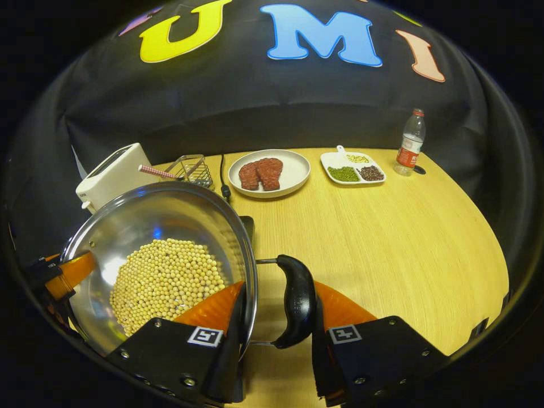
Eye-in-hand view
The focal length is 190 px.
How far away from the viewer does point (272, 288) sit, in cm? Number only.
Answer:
24.2
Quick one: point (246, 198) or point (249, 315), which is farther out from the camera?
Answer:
point (246, 198)
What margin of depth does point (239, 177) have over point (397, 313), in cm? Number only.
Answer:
27.3
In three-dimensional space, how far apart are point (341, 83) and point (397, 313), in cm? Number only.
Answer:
61.6
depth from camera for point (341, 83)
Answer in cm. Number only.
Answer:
39.1
